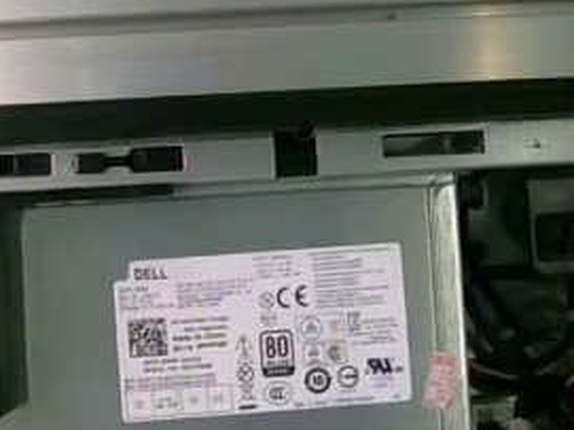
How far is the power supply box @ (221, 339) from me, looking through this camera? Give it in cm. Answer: 22.0
